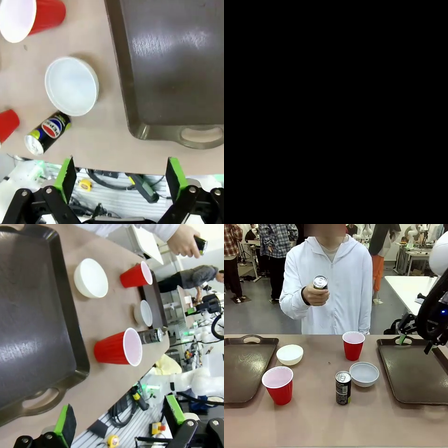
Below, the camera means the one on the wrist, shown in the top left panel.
What distance separates the tray at x=191, y=70 from the camera?
(1) 64 mm
(2) 32 mm
(3) 129 mm
(4) 260 mm
Answer: (4)
Less than 1000 mm from the camera: is that where the point at x=92, y=199 is?
(1) Yes
(2) No
Answer: (1)
Let me know the depth of the point at x=177, y=182.
(1) 183 mm
(2) 101 mm
Answer: (2)
Say which is nearer to the lens: the point at x=4, y=172 or the point at x=199, y=93.
(1) the point at x=199, y=93
(2) the point at x=4, y=172
Answer: (1)
Which is farther away in this picture, the point at x=197, y=185 or the point at x=180, y=124?
(1) the point at x=197, y=185
(2) the point at x=180, y=124
Answer: (2)
How far from the camera would you say the point at x=207, y=99 is?
(1) 151 mm
(2) 272 mm
(3) 490 mm
Answer: (2)
If you stretched a string from the tray at x=191, y=70 straight to the point at x=207, y=99, how long would it be?
(1) 114 mm
(2) 63 mm
Answer: (2)
